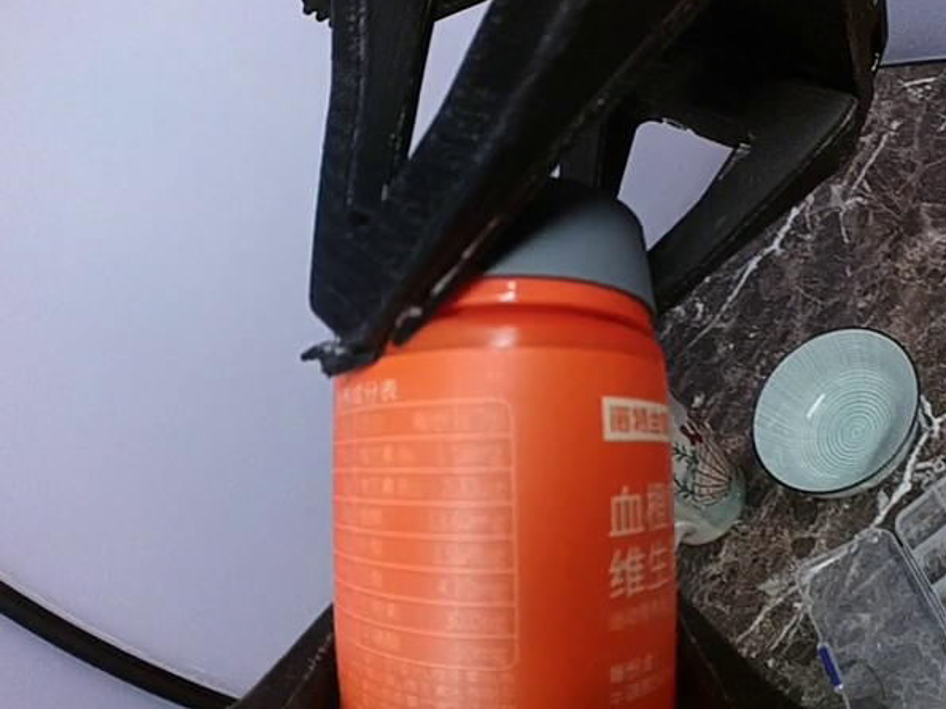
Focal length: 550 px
the pale green bowl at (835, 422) forward distance from tips along the tool axis (millimeters) = 195
the grey cap forward distance from tips along the tool axis (millimeters) = 7
the orange bottle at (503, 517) fingertip range (millimeters) = 47
claw alignment to the grey cap (millimeters; count right and up as positive) = (+9, +70)
the pale green bowl lateral position vs fingertips (millimeters; use signs: + is right) = +220
